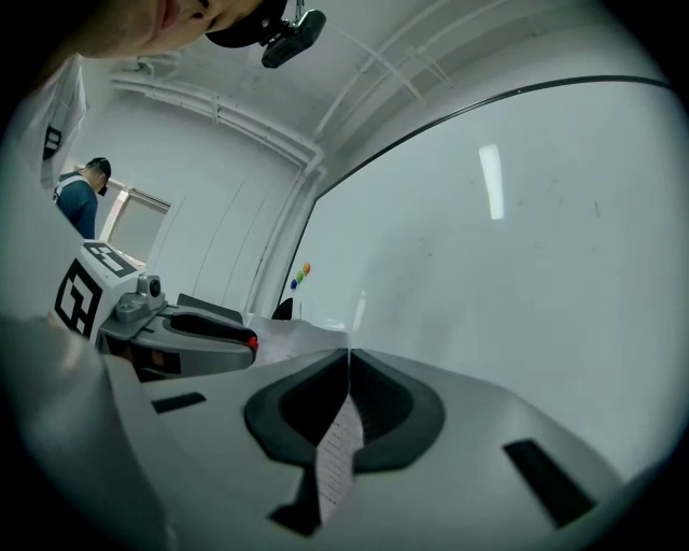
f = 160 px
pixel (355, 151) distance from lens (mm): 1713
pixel (451, 310) distance from lens (mm): 131
pixel (206, 254) distance from lens (mm): 1178
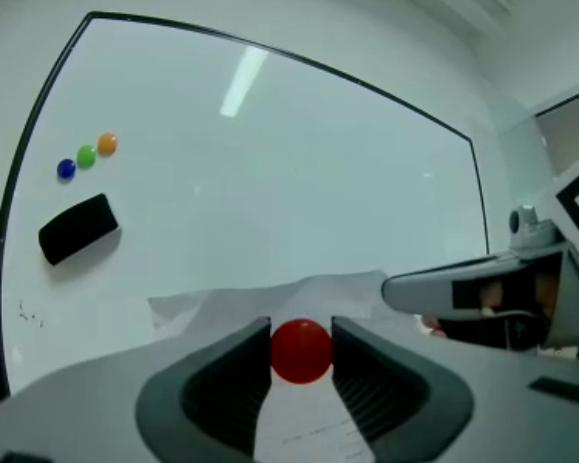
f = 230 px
the red ball at pixel (300, 352) distance from lens (mm): 93
pixel (301, 45) distance from lens (mm): 822
pixel (270, 88) distance from lens (mm): 389
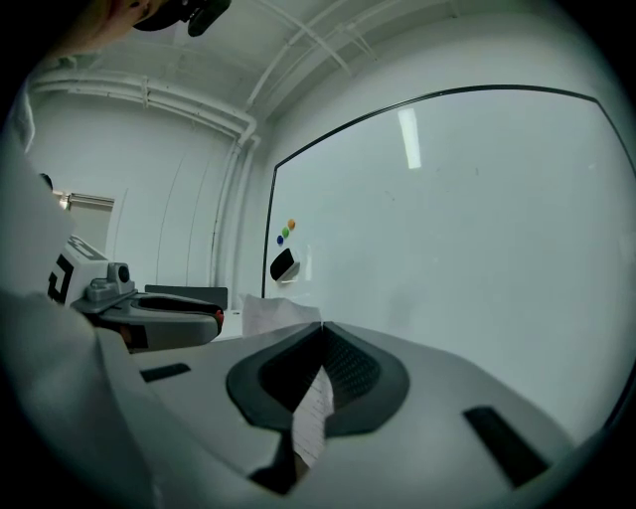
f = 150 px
pixel (257, 191) distance from lens (mm): 1579
pixel (232, 264) distance from lens (mm): 1369
pixel (267, 116) distance from lens (mm): 1534
